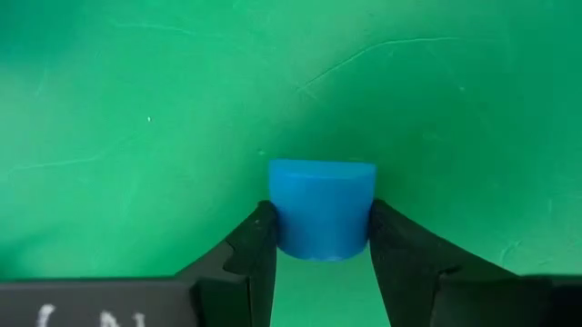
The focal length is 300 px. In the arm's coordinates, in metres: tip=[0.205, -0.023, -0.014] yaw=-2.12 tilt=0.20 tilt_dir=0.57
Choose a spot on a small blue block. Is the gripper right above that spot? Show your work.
Small blue block: at (322, 206)
Spot straight below the gripper: (320, 217)
Error right in the picture: about 0.003 m
Error up in the picture: about 0.011 m
Picture right, in the arm's axes = (cos(yaw), sin(yaw)) = (cos(-2.12), sin(-2.12)) = (-0.522, -0.853)
Picture up, in the arm's axes = (-sin(yaw), cos(yaw)) = (0.853, -0.522)
Move = error right * picture right + error up * picture up = 0.003 * (-0.522, -0.853) + 0.011 * (0.853, -0.522) = (0.008, -0.008) m
New position = tip + move = (0.205, -0.023) + (0.008, -0.008) = (0.213, -0.031) m
Distance to move = sqrt(0.008^2 + (-0.008)^2) = 0.011 m
Lined up (within 0.02 m)? 0.011 < 0.02, so yes
